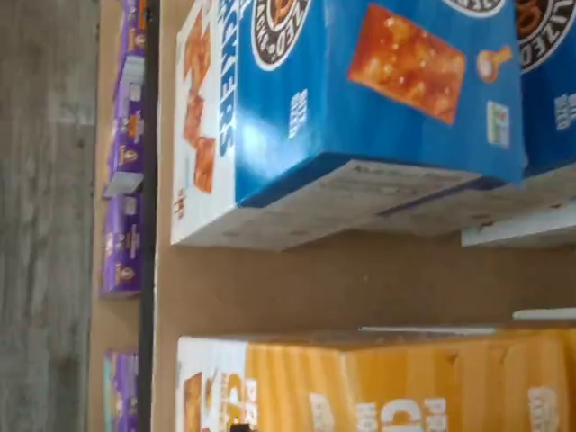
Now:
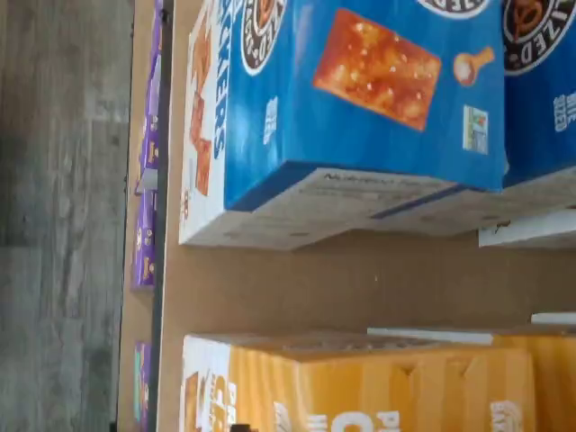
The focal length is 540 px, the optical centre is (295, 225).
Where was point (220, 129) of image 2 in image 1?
[228, 125]
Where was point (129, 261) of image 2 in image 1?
[97, 267]
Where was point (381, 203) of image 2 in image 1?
[395, 199]
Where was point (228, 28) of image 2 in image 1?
[233, 24]
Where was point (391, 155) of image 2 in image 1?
[424, 147]
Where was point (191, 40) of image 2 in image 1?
[180, 38]
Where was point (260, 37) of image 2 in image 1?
[277, 32]
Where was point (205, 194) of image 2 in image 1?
[208, 192]
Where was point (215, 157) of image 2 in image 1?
[221, 154]
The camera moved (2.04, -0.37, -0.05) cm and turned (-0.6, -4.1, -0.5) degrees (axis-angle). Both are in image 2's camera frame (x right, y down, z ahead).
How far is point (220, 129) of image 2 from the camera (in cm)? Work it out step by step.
Same point in image 1: (228, 125)
Lens distortion: small
With the camera's turn undone = (228, 125) rotated by (0.6, 4.1, 0.5) degrees = (268, 119)
Disparity in x = 268 - 220 = 48 px
Pixels from centre = 268 - 295 = -27 px
Depth = (focal length * move right - pixels from centre * move ahead) / disparity = (540 * 2.04 - (-27) * (-0.05)) / 48 = (1101.6 - 1.35) / 48 = 1100.25 / 48 = 22.9 cm
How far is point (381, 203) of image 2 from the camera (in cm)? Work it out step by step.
Same point in image 1: (395, 199)
Lens distortion: small
With the camera's turn undone = (395, 199) rotated by (0.6, 4.1, 0.5) degrees = (436, 194)
Disparity in x = 436 - 381 = 55 px
Pixels from centre = 436 - 295 = 141 px
Depth = (focal length * move right - pixels from centre * move ahead) / disparity = (540 * 2.04 - 141 * (-0.05)) / 55 = (1101.6 - (-7.05)) / 55 = 1108.65 / 55 = 20.2 cm
